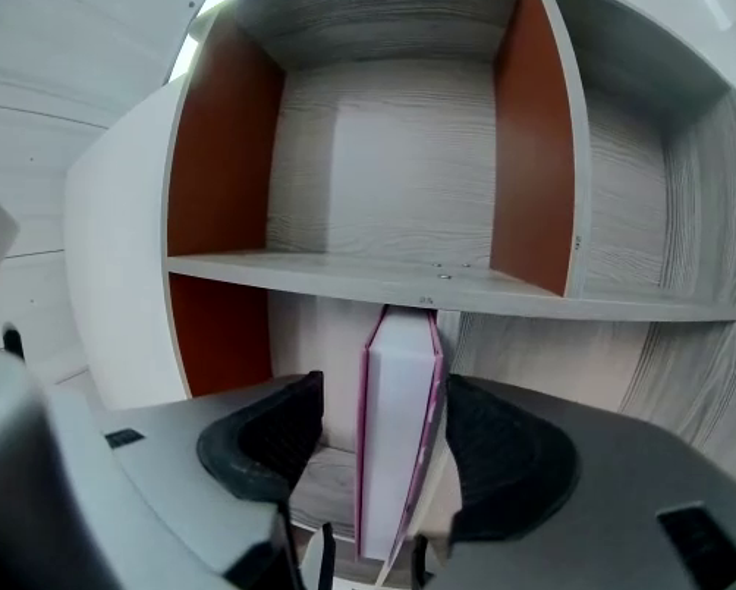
How far off is the spot at x=428, y=253 from whoever took this picture, in cm?
approx. 23.8 cm
Guess how far the spot at x=291, y=232 is from the lens. In cm, please.
approx. 27.2 cm
I'd like to know how much farther the spot at x=264, y=323 is than the spot at x=491, y=363 from where the camera is. In cm, please.
approx. 5.7 cm
What's the distance from my viewpoint to the spot at x=370, y=200, in cm?
approx. 24.1 cm
which is nearer, the spot at x=291, y=173 or the spot at x=488, y=304
the spot at x=488, y=304
Let me check the distance from the spot at x=291, y=232 to the spot at x=428, y=253. In cm, please.
approx. 17.5 cm
